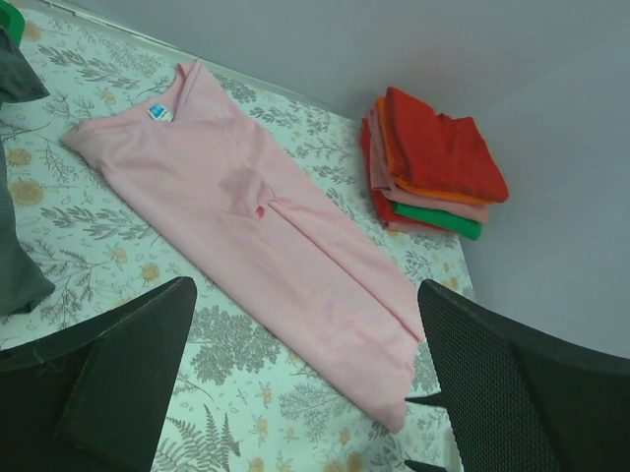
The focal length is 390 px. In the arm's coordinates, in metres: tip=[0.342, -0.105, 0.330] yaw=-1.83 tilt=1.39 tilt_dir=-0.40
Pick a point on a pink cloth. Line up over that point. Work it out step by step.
Pink cloth: pixel (207, 176)
Spot straight below the gripper: (101, 371)
Gap right in the image ≈ 0.070 m
Gap up in the image ≈ 0.251 m
Image right, in the arm's axes = (cos(yaw), sin(yaw)) = (cos(-1.83), sin(-1.83)) = (-0.256, -0.967)
Image up, in the arm's axes = (-sin(yaw), cos(yaw)) = (0.967, -0.256)
Move = gap right · image right + gap up · image up = 0.070 · (-0.256, -0.967) + 0.251 · (0.967, -0.256) = (0.225, -0.132) m
Goal = tip + move = (0.342, -0.105) + (0.225, -0.132) = (0.567, -0.237) m
Distance to move = √(0.225² + (-0.132)²) = 0.261 m
Already lined up (within 0.02 m)? 0.261 ≥ 0.02, so no
